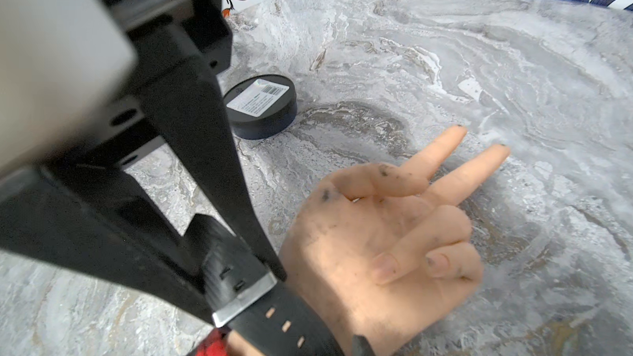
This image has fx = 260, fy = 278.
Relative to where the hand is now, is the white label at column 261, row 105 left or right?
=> left
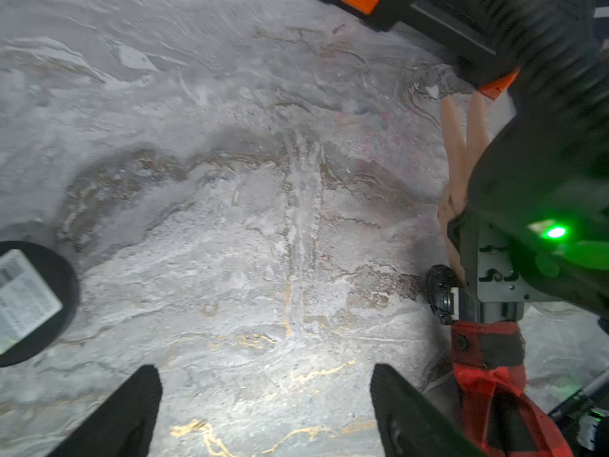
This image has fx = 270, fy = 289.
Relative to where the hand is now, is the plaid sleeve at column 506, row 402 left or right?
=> right
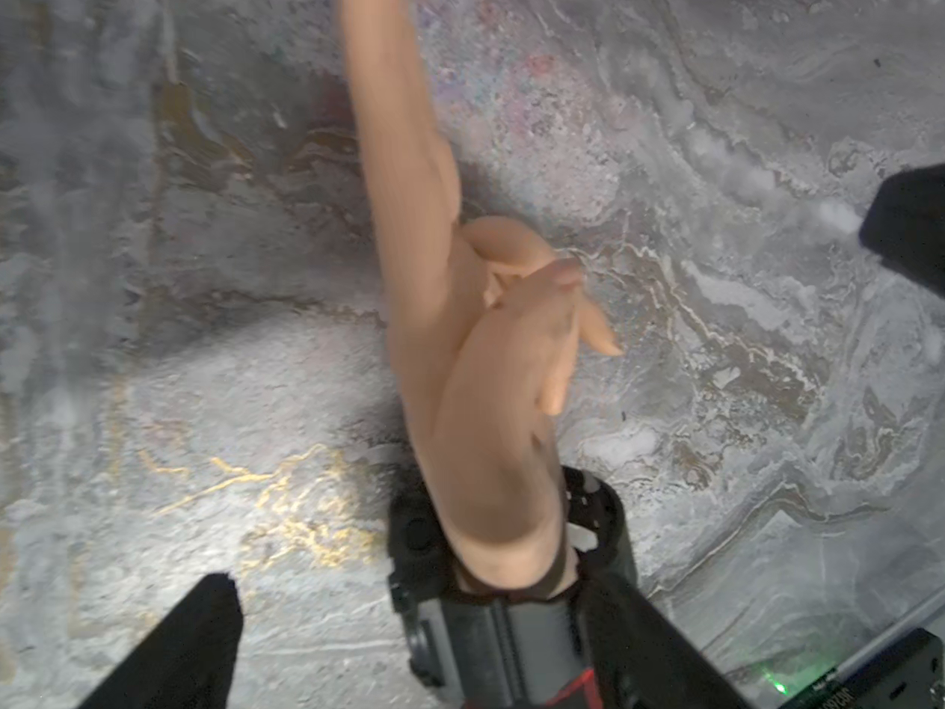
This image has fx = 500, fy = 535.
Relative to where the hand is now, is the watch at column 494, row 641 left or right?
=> right
